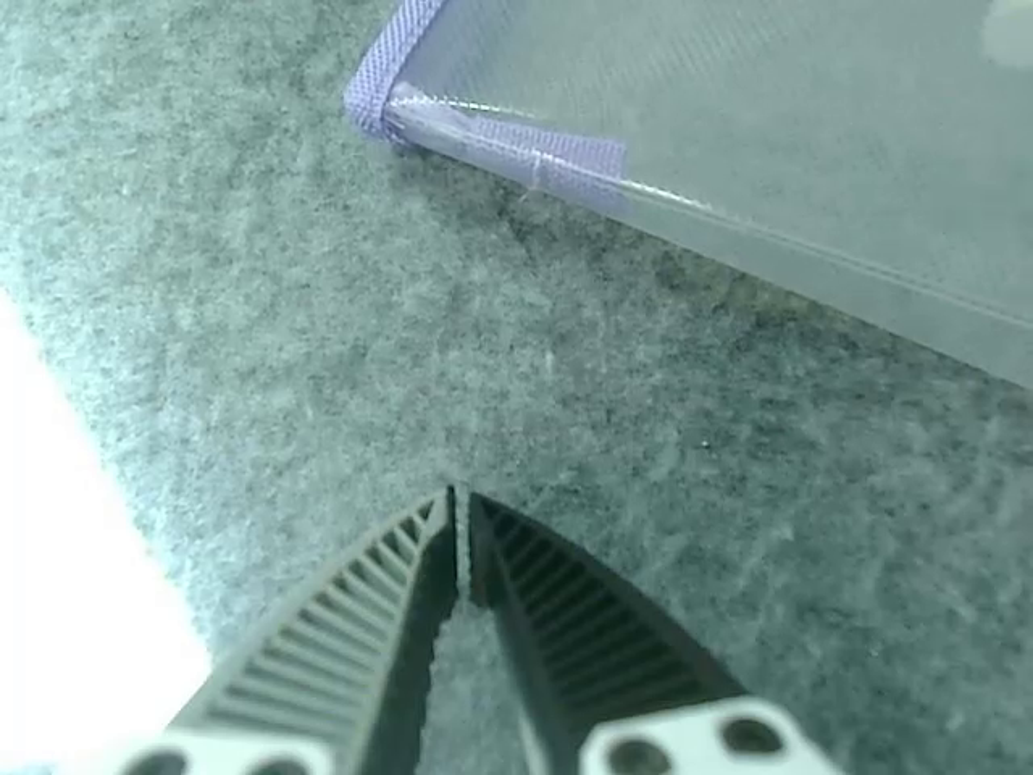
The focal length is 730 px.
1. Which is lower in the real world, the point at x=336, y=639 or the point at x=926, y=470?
It's the point at x=926, y=470.
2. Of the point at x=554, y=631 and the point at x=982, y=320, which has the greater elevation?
The point at x=554, y=631 is higher.
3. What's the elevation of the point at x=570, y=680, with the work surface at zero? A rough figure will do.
It's 65 millimeters up.
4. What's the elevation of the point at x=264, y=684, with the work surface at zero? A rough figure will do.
Its height is 67 millimeters.
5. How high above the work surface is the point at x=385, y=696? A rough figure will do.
It's 67 millimeters up.
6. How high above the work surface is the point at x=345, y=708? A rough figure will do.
Its height is 70 millimeters.
